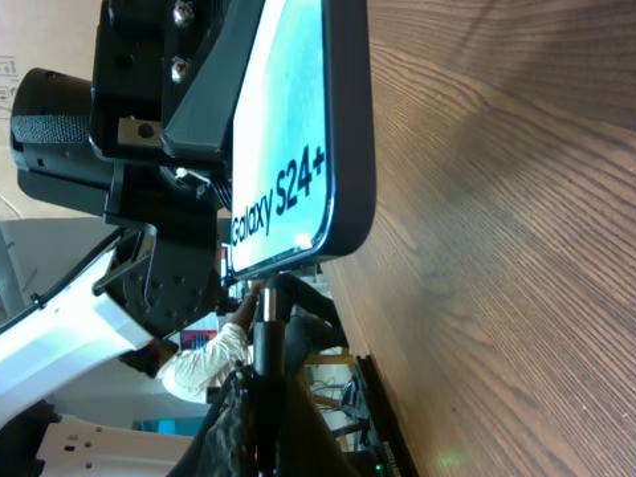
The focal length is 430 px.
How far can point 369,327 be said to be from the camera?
54.9 cm

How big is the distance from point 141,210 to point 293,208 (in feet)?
0.650

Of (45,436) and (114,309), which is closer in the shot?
(114,309)

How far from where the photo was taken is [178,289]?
0.264 meters

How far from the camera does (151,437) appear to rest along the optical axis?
386 millimetres

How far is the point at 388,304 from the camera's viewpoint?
1.595ft

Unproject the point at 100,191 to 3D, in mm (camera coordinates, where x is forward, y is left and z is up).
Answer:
(235, 125, 27)

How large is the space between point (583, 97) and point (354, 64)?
0.724 ft

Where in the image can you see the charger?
(269, 314)

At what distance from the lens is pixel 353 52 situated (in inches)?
2.49

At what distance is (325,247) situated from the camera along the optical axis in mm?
62

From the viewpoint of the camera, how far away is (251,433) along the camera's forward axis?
2.65 inches

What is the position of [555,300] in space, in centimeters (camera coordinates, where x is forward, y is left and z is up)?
(25.7, -13.4, -3.5)

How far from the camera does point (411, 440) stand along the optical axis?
0.440m

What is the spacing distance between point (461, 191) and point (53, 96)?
0.284 m

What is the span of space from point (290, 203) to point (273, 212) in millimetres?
11

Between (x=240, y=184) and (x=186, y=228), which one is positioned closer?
(x=240, y=184)

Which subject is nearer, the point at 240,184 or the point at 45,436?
the point at 240,184
